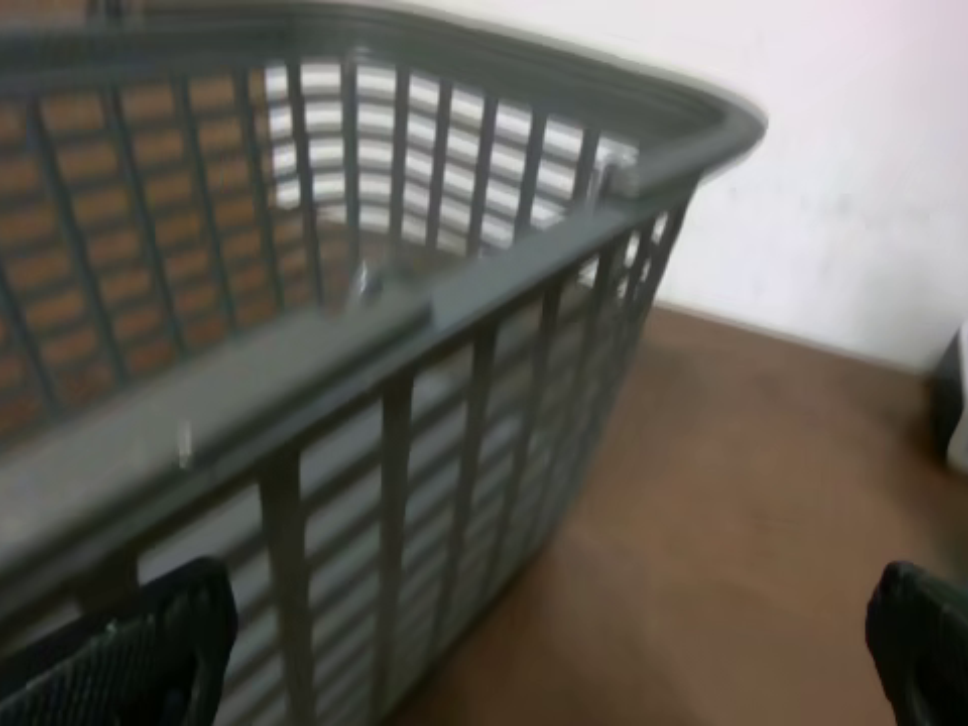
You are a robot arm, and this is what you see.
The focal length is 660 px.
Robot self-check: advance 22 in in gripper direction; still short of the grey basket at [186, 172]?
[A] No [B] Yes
A
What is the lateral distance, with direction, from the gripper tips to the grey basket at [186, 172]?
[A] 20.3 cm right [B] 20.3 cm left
B
